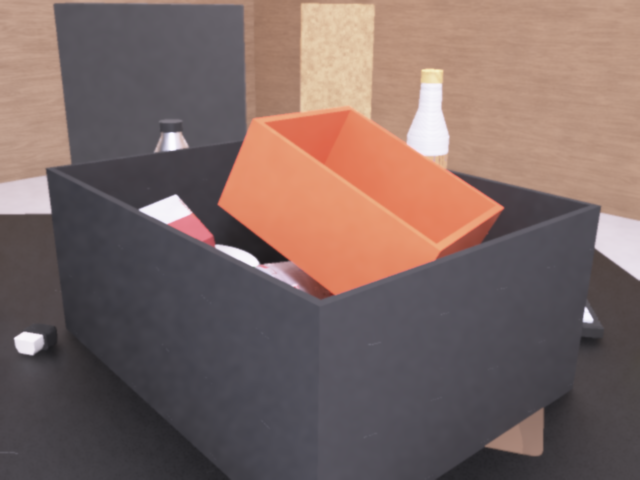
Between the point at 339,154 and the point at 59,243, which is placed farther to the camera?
the point at 59,243

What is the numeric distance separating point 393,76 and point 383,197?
337.0 centimetres

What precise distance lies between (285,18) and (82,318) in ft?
12.948

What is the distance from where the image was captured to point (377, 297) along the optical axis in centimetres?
38.8

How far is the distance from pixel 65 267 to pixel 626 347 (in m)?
0.561

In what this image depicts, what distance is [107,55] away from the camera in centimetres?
177.4

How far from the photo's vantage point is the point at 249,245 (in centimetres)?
82.3

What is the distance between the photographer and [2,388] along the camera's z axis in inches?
23.26

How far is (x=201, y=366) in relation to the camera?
480 mm

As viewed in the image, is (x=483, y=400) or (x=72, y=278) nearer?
(x=483, y=400)

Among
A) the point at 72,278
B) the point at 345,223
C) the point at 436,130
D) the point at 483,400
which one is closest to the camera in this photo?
the point at 345,223

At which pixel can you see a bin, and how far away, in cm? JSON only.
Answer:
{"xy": [340, 213], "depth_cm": 46.3}

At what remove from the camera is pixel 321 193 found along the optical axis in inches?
18.38

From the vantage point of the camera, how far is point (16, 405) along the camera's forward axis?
22.30 inches

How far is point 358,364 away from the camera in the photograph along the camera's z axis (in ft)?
1.289

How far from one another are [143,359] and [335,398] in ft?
0.759

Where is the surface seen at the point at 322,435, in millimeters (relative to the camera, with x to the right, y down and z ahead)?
(1, 112, 388)

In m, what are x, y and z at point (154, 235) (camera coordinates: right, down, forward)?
(-0.121, -0.003, 0.493)
